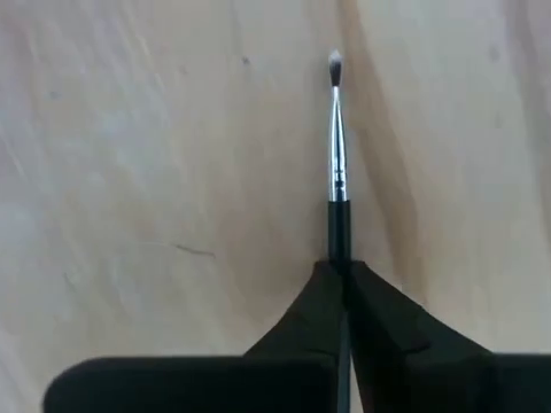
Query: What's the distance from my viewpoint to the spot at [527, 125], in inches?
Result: 4.0
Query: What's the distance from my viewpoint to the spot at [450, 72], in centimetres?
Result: 9.9
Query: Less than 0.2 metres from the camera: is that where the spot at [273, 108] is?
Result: yep
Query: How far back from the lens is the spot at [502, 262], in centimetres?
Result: 10.9
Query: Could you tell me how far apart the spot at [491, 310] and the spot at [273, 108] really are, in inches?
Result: 3.6
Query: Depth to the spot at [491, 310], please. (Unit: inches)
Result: 4.4
